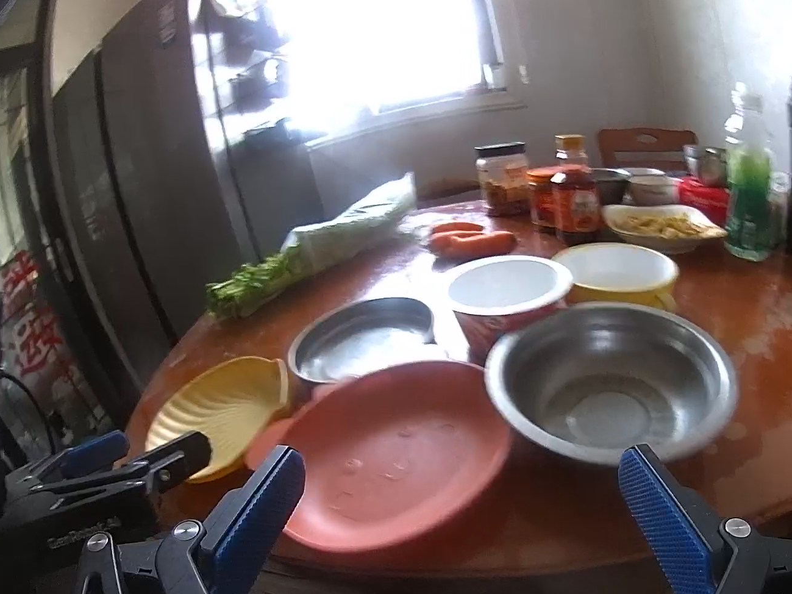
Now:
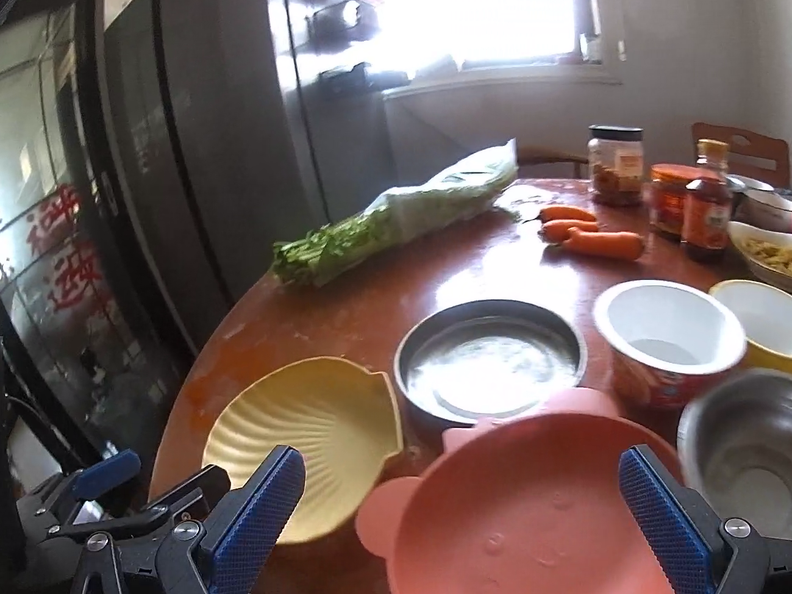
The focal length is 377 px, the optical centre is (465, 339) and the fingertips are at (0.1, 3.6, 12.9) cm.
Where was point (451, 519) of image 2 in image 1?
[317, 451]
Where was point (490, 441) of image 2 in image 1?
[349, 391]
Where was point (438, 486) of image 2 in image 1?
[306, 427]
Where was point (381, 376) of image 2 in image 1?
[277, 362]
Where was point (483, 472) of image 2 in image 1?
[344, 415]
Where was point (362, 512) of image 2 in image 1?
[249, 447]
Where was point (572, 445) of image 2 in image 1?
[416, 387]
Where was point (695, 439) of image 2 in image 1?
[505, 361]
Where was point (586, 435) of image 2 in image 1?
[428, 378]
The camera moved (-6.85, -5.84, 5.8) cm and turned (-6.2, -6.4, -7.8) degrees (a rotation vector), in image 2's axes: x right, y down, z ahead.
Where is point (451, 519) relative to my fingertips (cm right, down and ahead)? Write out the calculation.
Match in image 1: (317, 451)
Lens distortion: large, but it mostly cancels out here
Without the rotation = (317, 451) rotated by (6.2, 6.4, 7.8) degrees = (356, 388)
Disparity in y = 388 − 519 = -131 px
Pixels from centre = 388 − 339 = 49 px
Depth = (focal length × move down − pixels from centre × move ahead) ÷ disparity = (377 × (-5.84) − 49 × 5.8) ÷ (-131) = (-2201.68 − 284.2) ÷ (-131) = -2485.88 ÷ (-131) = 19.0 cm
Right of the camera ≈ -0.8 cm
Down from the camera ≈ 9.9 cm
Offset = (right, down, depth) − fingertips = (-0.8, 9.9, 19.0) − (0.1, 3.6, 12.9) = (-0.9, 6.3, 6.1) cm
Would closing now pinch that exact spot? no
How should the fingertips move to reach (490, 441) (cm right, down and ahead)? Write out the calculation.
Match in image 1: (349, 391)
Lens distortion: small
Without the rotation = (349, 391) rotated by (6.2, 6.4, 7.8) degrees = (391, 336)
Disparity in y = 336 − 441 = -105 px
Pixels from centre = 336 − 339 = -3 px
Depth = (focal length × move down − pixels from centre × move ahead) ÷ disparity = (377 × (-5.84) − (-3) × 5.8) ÷ (-105) = (-2201.68 − (-17.4)) ÷ (-105) = -2184.28 ÷ (-105) = 20.8 cm
Right of the camera ≈ 1.4 cm
Down from the camera ≈ 5.8 cm
Offset = (right, down, depth) − fingertips = (1.4, 5.8, 20.8) − (0.1, 3.6, 12.9) = (1.3, 2.2, 7.9) cm
Would closing now pinch that exact spot? no
